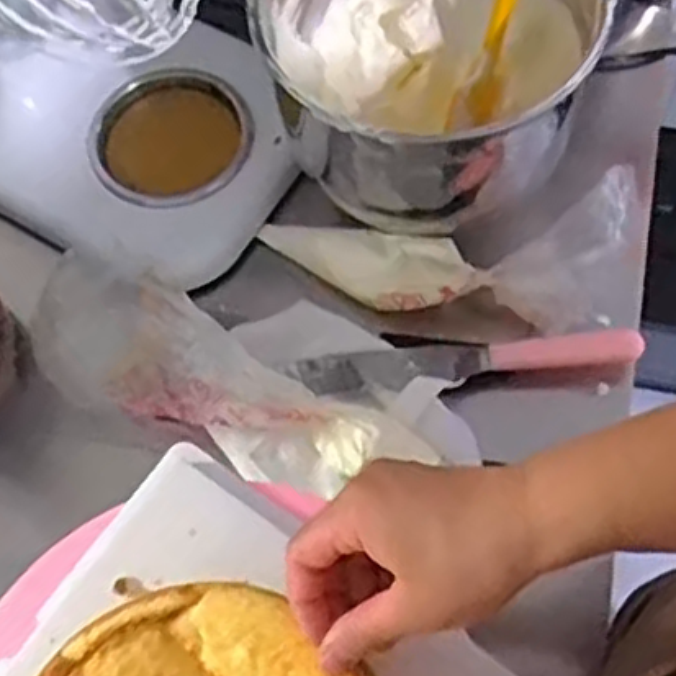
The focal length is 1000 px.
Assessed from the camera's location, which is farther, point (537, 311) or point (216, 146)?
point (216, 146)

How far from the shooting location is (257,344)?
0.739 m

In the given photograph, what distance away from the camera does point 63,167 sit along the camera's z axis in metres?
0.776

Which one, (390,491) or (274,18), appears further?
(274,18)

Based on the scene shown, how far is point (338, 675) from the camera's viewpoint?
468 mm

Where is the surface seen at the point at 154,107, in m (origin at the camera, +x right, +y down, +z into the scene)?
(-0.150, -0.189, 0.814)

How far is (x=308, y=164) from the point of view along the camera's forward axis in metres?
0.694

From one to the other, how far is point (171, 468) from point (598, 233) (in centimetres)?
34.2

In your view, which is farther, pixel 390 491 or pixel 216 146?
pixel 216 146

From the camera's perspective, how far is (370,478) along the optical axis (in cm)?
45.4

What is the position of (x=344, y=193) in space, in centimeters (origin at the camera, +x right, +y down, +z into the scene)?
(0.5, -10.2, 70.5)

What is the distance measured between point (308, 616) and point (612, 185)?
38.1cm

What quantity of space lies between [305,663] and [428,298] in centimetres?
32.5

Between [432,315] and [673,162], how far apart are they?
25.64 inches

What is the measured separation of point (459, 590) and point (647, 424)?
0.107 metres

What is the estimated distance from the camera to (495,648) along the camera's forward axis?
0.753m

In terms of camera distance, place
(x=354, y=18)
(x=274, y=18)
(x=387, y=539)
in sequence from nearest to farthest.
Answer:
1. (x=387, y=539)
2. (x=274, y=18)
3. (x=354, y=18)

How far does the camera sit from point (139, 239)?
0.770 metres

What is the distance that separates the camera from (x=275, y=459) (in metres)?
0.692

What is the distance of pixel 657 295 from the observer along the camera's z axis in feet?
4.178

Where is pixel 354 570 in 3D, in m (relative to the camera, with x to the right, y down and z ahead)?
(0.008, 0.111, 0.484)

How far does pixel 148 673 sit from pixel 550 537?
0.202 meters

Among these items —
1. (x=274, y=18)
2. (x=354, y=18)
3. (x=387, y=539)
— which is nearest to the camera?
(x=387, y=539)
